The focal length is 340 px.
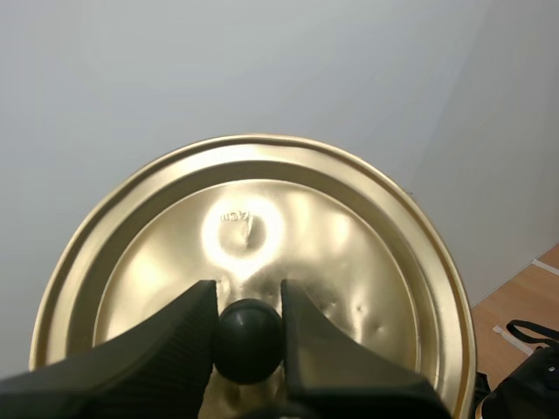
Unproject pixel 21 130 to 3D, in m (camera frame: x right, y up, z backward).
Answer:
(-0.265, 0.075, -0.341)

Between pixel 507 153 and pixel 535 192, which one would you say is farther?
pixel 535 192

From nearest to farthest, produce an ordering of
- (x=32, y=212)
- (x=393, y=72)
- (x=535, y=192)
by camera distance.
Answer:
(x=32, y=212) < (x=393, y=72) < (x=535, y=192)

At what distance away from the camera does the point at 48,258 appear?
384 millimetres

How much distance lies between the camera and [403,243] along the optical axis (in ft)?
0.450

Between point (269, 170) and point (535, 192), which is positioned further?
point (535, 192)

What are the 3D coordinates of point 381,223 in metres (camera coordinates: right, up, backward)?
(0.040, -0.008, -0.142)

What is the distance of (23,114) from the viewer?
33.7 cm

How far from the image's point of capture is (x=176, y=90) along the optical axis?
1.235 feet

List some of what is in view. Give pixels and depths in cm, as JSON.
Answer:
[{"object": "lid", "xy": [350, 263], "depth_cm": 14.2}]

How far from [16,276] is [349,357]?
444mm

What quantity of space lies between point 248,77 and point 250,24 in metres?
0.057

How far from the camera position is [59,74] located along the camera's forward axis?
1.105ft

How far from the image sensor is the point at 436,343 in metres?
0.129

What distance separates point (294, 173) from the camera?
0.146m

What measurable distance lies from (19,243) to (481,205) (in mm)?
662

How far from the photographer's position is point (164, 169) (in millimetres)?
144

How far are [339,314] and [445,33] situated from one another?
0.478 m
